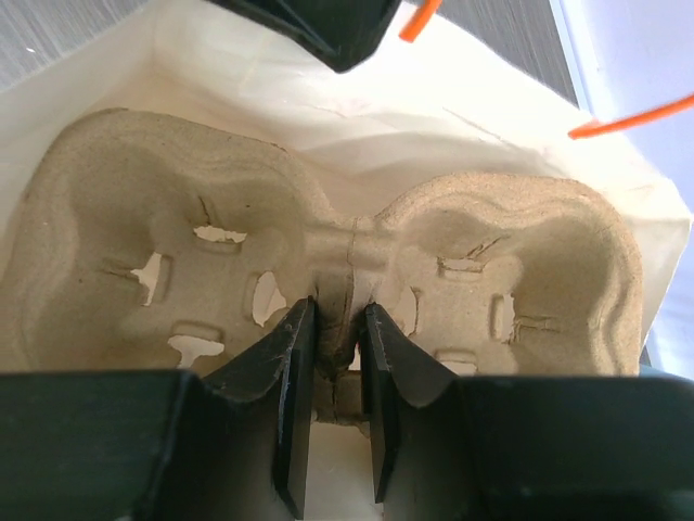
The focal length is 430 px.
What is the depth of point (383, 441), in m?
0.08
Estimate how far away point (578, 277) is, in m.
0.15
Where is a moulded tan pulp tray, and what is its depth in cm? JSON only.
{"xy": [165, 225], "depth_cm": 15.7}
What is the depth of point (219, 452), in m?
0.05
